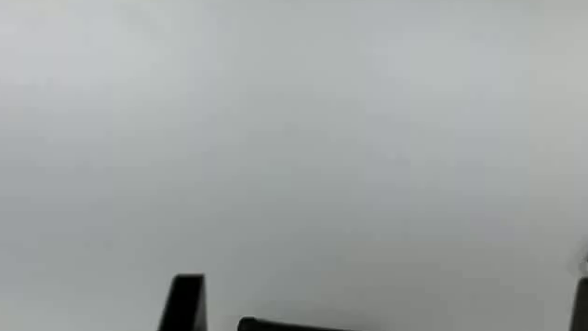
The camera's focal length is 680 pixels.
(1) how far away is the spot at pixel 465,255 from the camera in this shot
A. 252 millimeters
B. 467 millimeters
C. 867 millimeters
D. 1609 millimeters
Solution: B
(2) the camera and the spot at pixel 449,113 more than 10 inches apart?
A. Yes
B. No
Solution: A
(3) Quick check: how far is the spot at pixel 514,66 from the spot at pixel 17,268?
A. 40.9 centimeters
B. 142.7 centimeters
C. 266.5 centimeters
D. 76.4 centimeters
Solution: A
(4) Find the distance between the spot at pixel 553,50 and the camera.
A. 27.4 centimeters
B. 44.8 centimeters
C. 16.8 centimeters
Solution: B
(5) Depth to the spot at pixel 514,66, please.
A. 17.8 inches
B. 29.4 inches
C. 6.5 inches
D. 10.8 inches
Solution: A
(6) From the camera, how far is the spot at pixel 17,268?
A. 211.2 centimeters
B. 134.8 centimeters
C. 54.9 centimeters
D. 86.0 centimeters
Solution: C
